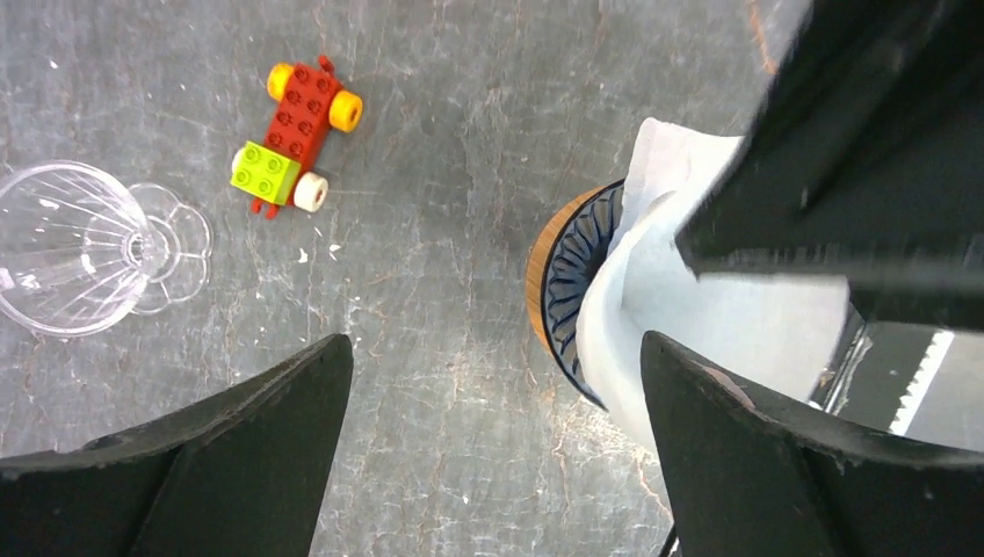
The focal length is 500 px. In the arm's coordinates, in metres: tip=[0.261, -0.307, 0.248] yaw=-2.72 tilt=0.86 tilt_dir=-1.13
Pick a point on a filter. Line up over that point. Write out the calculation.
Filter: pixel (720, 319)
Spot straight below the gripper: (503, 296)
Offset right in the image ≈ 0.075 m
Offset up in the image ≈ 0.005 m, ignoring height (the point only appears below the landing spot because of the viewpoint)
Image right, in the arm's axes = (cos(yaw), sin(yaw)) = (cos(-2.72), sin(-2.72)) = (-0.912, -0.409)
Image up, in the arm's axes = (-sin(yaw), cos(yaw)) = (0.409, -0.912)
Move = offset right × image right + offset up × image up = 0.075 × (-0.912, -0.409) + 0.005 × (0.409, -0.912) = (-0.066, -0.035) m
New position = tip + move = (0.261, -0.307) + (-0.066, -0.035) = (0.195, -0.342) m
Length of the move = √((-0.066)² + (-0.035)²) = 0.075 m
Already lined up (within 0.02 m)? 0.075 ≥ 0.02, so no
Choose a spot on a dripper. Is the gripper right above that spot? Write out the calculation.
Dripper: pixel (568, 290)
Spot straight below the gripper: (503, 296)
Offset right in the image ≈ 0.027 m
Offset up in the image ≈ 0.013 m
Image right, in the arm's axes = (cos(yaw), sin(yaw)) = (cos(-2.72), sin(-2.72)) = (-0.912, -0.409)
Image up, in the arm's axes = (-sin(yaw), cos(yaw)) = (0.409, -0.912)
Move = offset right × image right + offset up × image up = 0.027 × (-0.912, -0.409) + 0.013 × (0.409, -0.912) = (-0.019, -0.023) m
New position = tip + move = (0.261, -0.307) + (-0.019, -0.023) = (0.242, -0.330) m
Length of the move = √((-0.019)² + (-0.023)²) = 0.030 m
Lined up (within 0.02 m)? 0.030 ≥ 0.02, so no
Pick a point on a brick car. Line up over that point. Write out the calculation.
Brick car: pixel (296, 132)
Spot straight below the gripper: (503, 296)
Offset right in the image ≈ -0.144 m
Offset up in the image ≈ 0.117 m
Image right, in the arm's axes = (cos(yaw), sin(yaw)) = (cos(-2.72), sin(-2.72)) = (-0.912, -0.409)
Image up, in the arm's axes = (-sin(yaw), cos(yaw)) = (0.409, -0.912)
Move = offset right × image right + offset up × image up = -0.144 × (-0.912, -0.409) + 0.117 × (0.409, -0.912) = (0.179, -0.048) m
New position = tip + move = (0.261, -0.307) + (0.179, -0.048) = (0.440, -0.355) m
Length of the move = √(0.179² + (-0.048)²) = 0.185 m
Already lined up (within 0.02 m)? 0.185 ≥ 0.02, so no
